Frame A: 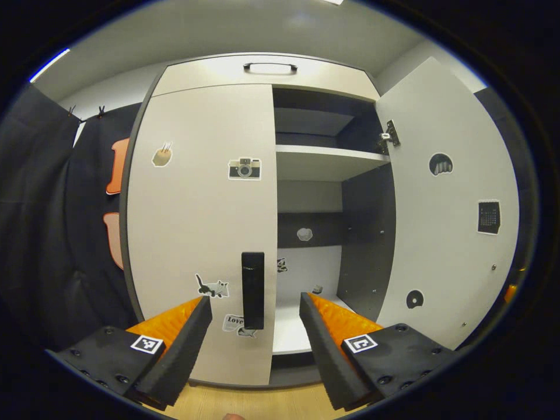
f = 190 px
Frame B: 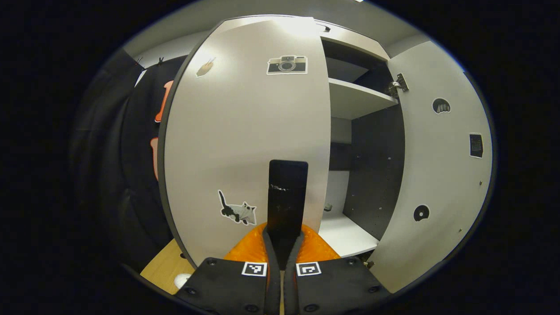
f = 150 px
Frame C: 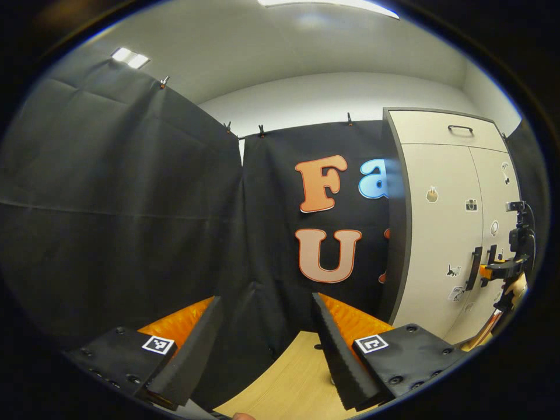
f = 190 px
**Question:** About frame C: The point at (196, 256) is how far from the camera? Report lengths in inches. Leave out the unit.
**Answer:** 25.1

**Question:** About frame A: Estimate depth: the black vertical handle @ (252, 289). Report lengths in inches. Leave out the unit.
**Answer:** 8.9

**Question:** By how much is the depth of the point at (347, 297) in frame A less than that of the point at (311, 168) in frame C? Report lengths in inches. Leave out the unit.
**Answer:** 21.1

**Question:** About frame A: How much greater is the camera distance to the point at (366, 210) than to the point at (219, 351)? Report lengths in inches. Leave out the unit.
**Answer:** 7.9

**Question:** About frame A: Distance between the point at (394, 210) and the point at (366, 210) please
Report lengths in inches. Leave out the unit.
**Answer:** 4.6

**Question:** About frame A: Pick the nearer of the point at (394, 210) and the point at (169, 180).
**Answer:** point at (169, 180)

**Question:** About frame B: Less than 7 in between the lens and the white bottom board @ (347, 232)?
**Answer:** No.

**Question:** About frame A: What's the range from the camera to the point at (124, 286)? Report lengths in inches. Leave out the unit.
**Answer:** 24.5

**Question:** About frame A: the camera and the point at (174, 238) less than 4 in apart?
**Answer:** No.

